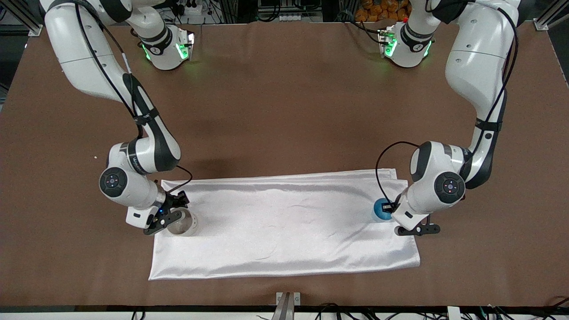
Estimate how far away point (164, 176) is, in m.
1.11
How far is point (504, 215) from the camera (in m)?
1.03
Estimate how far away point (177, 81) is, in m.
1.25
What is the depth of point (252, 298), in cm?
95.4
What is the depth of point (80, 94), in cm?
125.3
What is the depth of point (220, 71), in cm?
126.9
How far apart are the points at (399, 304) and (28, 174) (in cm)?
142.6
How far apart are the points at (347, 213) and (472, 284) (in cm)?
45.7
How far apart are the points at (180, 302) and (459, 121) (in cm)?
122.5
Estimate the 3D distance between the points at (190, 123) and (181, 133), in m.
0.05
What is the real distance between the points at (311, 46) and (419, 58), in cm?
45.4
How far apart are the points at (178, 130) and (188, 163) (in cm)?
15.4
